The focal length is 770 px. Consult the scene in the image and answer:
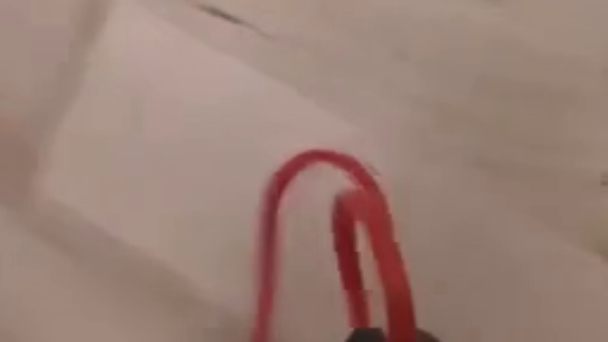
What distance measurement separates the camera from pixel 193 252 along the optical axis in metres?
0.144

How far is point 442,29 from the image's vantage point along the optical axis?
13.2 centimetres

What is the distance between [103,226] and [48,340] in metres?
0.026

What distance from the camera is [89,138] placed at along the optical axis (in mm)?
148

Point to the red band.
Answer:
[400,302]

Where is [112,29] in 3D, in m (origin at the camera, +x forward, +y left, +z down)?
(0.146, 0.035, -0.026)

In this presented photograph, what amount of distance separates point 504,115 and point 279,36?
4.2 cm

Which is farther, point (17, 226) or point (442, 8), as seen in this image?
point (17, 226)

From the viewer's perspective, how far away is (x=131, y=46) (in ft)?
0.477

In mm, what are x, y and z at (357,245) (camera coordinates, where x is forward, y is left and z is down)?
(137, -10, 14)

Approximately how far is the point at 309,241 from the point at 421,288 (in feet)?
0.071

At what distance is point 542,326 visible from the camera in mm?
130

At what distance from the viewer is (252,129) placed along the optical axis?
0.462ft

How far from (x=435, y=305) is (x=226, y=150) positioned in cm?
4.7

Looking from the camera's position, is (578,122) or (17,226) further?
(17,226)

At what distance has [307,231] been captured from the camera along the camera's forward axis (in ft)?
0.456

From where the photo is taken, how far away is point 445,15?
13.2cm
